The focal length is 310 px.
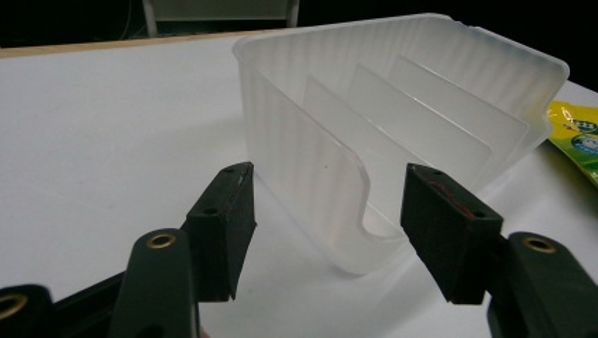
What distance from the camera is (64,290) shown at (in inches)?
6.11

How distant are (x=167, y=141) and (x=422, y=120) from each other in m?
0.201

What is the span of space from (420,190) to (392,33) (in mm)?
229

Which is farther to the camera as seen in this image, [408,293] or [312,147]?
[408,293]

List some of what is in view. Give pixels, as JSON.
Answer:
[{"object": "clear tray", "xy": [423, 90]}]

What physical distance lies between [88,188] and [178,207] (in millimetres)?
62

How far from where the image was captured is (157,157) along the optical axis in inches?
9.13

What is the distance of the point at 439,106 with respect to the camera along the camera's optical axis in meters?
0.271

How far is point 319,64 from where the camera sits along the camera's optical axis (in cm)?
24.0

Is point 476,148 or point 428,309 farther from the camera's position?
point 476,148

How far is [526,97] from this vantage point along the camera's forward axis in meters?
0.262

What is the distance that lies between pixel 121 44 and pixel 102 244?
0.925 feet

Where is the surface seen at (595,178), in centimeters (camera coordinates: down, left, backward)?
(0.8, -26.0, -26.6)

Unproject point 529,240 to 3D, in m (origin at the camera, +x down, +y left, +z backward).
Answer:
(0.015, -0.050, -0.066)

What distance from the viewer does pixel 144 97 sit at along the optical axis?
0.931ft

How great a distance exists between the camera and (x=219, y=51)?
0.375 metres

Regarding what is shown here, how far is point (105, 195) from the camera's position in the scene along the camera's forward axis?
20.0 centimetres

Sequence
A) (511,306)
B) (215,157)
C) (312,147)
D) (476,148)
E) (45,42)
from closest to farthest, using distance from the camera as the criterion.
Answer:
(511,306) → (312,147) → (476,148) → (215,157) → (45,42)
